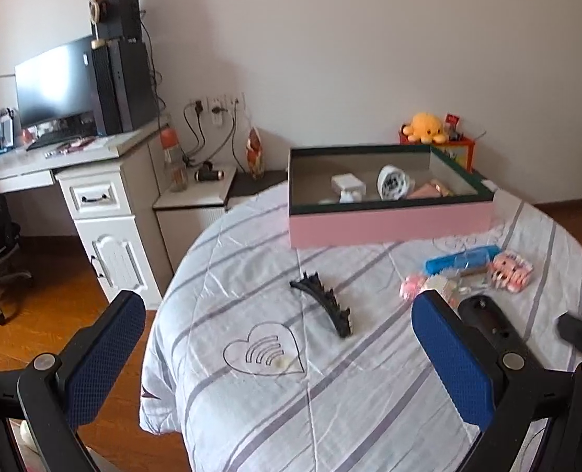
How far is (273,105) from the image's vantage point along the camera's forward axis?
1.37 m

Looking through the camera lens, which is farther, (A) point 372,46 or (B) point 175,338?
(A) point 372,46

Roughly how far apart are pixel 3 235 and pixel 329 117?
5.875 feet

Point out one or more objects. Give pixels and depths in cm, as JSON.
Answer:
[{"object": "plain white wall", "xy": [388, 13], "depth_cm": 115.9}, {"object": "monitor", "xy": [54, 86], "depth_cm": 110.4}, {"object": "white desk", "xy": [75, 164], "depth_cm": 94.2}, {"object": "floor", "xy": [38, 310], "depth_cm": 123.0}]

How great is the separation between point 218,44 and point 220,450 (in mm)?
1453

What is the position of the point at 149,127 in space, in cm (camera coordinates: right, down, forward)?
(-58.3, -44.0, 118.3)

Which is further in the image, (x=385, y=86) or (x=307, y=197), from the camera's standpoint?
(x=385, y=86)

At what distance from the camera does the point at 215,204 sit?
46.98 inches

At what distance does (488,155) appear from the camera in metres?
1.52

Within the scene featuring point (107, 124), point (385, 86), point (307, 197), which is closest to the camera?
point (307, 197)

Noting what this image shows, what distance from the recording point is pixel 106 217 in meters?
1.04

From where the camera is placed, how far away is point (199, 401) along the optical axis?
0.753 feet

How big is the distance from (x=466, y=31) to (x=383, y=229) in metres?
1.48

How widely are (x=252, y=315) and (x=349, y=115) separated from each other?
1305 mm

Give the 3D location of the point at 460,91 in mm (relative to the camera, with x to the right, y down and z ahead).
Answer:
(872, -700, 1344)

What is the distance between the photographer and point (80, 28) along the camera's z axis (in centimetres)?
109.9

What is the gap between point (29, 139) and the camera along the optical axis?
1317mm

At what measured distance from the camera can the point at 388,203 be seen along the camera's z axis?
0.37 m
